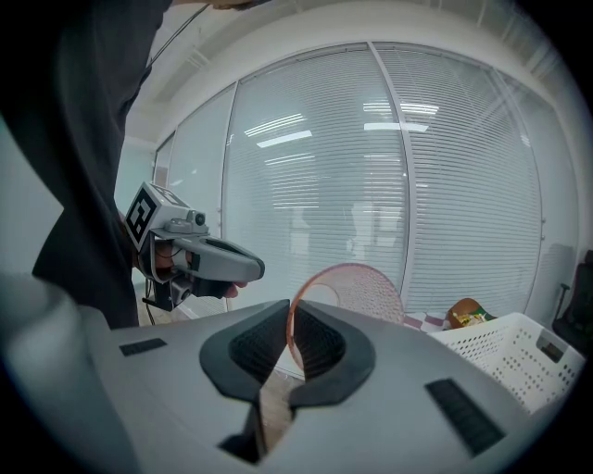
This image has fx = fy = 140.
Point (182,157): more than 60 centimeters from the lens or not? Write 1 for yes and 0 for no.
1

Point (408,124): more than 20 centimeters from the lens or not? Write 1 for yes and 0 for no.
1

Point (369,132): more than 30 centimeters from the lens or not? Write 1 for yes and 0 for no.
1

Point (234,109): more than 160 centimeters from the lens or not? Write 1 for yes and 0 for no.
0

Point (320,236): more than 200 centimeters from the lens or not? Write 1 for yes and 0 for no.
0

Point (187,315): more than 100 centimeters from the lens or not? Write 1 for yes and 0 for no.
1

